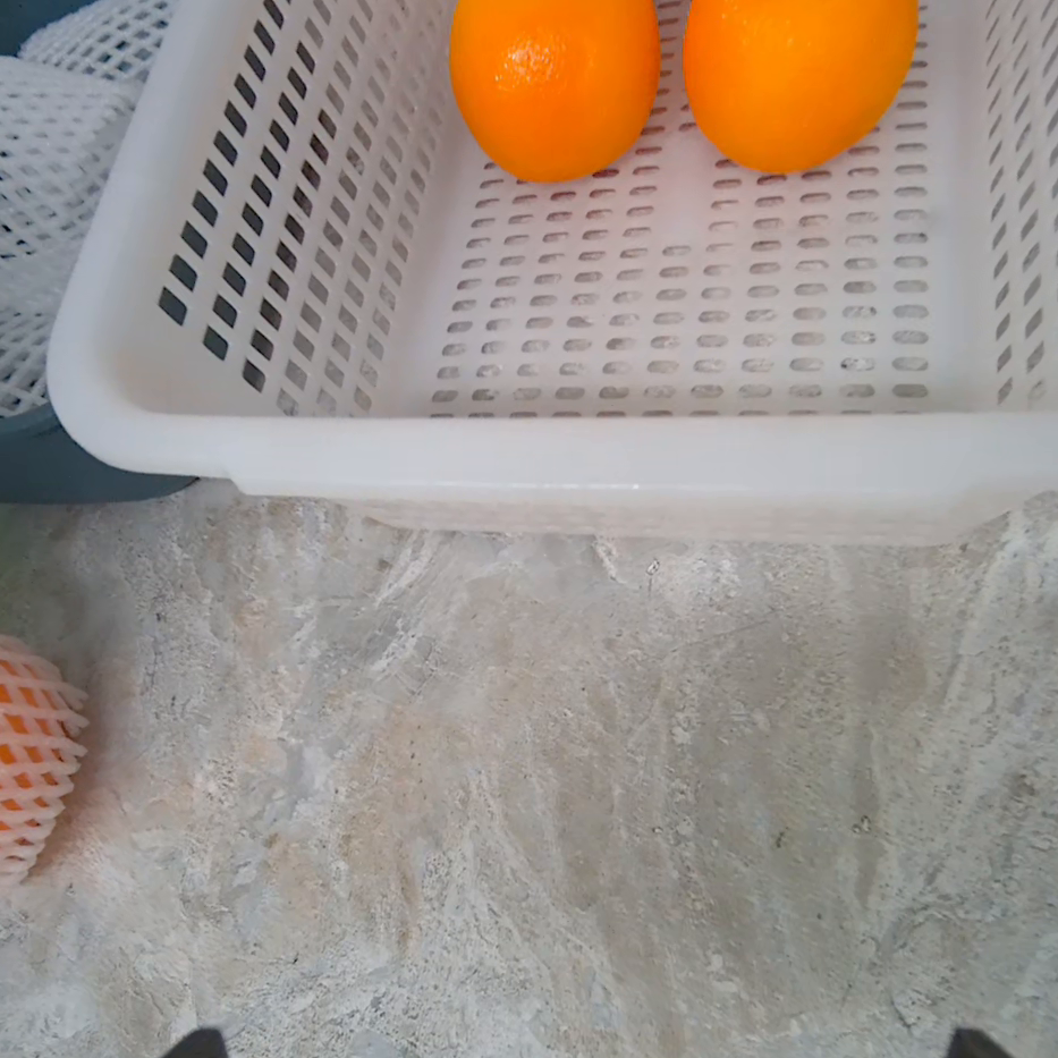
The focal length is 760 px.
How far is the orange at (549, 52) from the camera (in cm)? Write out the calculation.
Physical span ≈ 7.3 cm
Edge pixels: (450, 52), (660, 52)
Span in the image = 660 - 450 = 210 px
Depth = focal length × physical span / span in the image = 760 × 7.3 / 210 = 26.4 cm
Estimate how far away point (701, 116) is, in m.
0.270
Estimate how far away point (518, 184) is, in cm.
30.5
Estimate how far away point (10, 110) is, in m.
0.272
